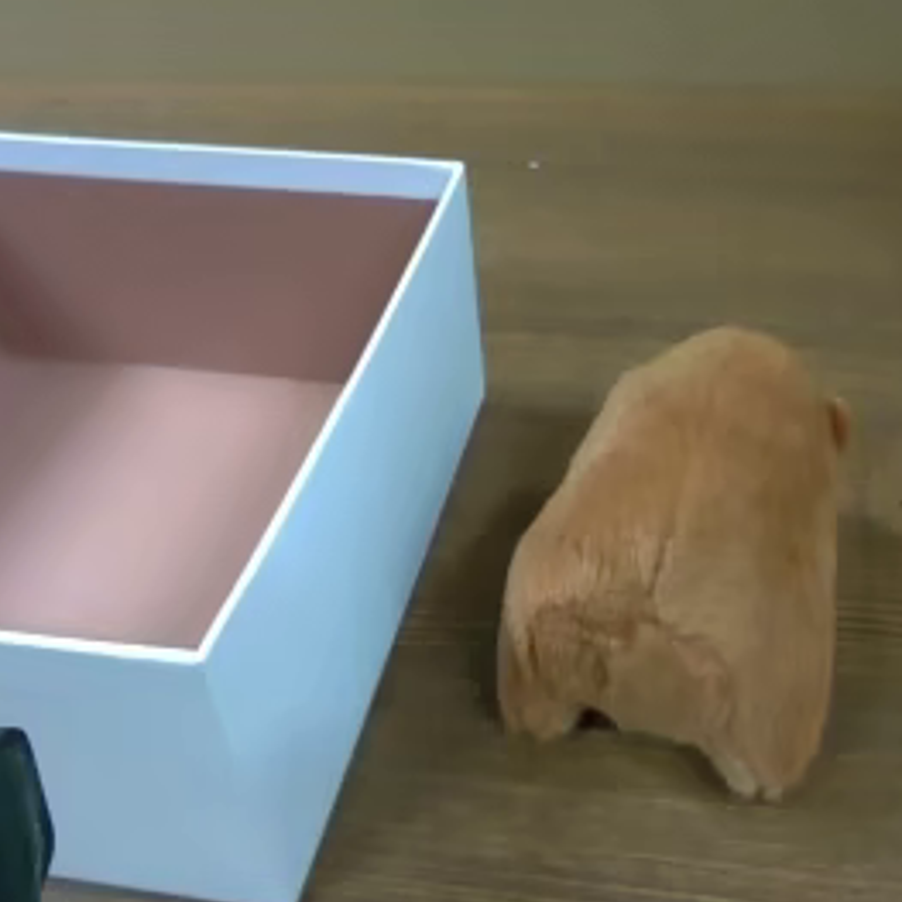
- Check the length of the brown plush at (667, 595). Tell me briefly.
- It measures roughly 105 mm.
- How wide is the brown plush at (667, 595) where the fingers would close on it? Tell me briefly.
- My estimate is 73 mm.
